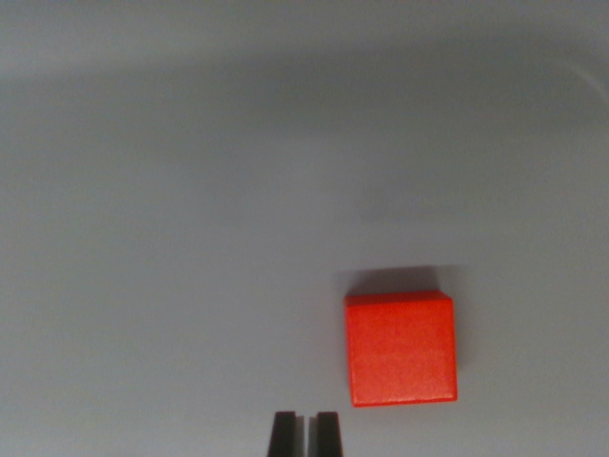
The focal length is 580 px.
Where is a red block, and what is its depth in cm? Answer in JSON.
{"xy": [401, 333], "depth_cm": 24.6}
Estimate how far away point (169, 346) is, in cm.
26.4
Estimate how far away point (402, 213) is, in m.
0.26
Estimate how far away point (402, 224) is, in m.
0.26
